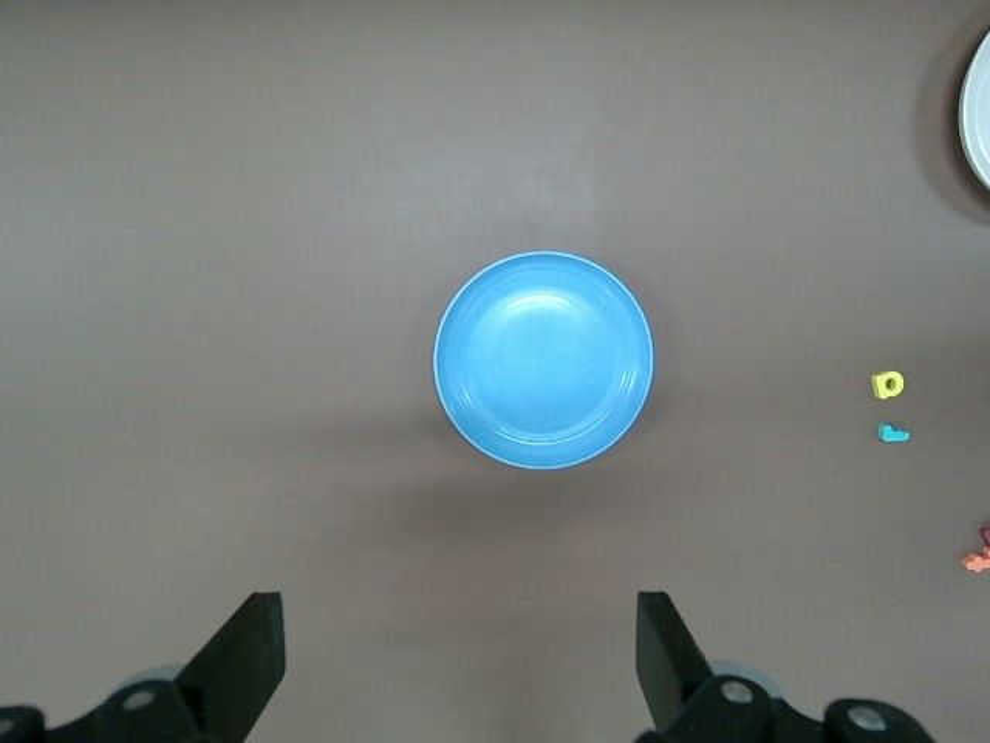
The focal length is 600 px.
Determine the left-right offset of the blue plate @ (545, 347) from the fingertips. Answer in millimeters. -> right: 52
Do the fingers need to come up or go down in the wrist cam's view to aim at the blue plate? -> up
